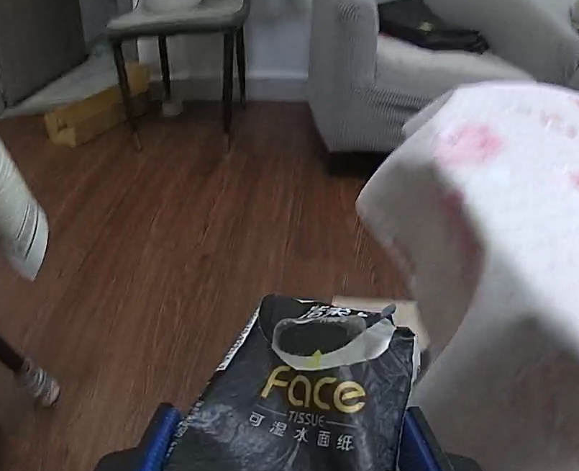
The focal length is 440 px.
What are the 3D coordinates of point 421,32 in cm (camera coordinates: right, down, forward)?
(36.4, -58.3, 111.9)

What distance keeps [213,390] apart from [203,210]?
3.329ft

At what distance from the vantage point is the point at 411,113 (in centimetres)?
106.2

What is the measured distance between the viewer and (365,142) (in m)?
1.139

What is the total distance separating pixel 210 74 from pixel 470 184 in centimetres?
164.6

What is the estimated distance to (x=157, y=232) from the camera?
1032 mm

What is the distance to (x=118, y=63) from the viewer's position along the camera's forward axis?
1231 millimetres

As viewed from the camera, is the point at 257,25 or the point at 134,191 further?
the point at 257,25

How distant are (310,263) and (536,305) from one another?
80.1 cm

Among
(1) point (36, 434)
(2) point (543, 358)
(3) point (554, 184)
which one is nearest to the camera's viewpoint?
(2) point (543, 358)

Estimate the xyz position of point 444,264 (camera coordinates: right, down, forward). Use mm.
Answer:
(86, 15, 236)

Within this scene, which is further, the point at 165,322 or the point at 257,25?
the point at 257,25

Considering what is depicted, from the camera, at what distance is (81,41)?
240.2cm

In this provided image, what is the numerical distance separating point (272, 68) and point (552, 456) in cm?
170.3

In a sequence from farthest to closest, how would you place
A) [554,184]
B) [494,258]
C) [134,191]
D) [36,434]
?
[134,191]
[36,434]
[554,184]
[494,258]

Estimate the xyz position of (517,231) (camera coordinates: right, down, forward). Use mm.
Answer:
(103, -5, 182)

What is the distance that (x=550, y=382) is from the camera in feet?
0.470

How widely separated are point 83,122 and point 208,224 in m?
0.776

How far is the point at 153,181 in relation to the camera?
1219 mm

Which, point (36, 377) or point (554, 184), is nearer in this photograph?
point (554, 184)

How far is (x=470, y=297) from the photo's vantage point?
190 millimetres

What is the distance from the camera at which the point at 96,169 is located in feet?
4.240

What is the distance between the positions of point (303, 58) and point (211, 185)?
74.6cm
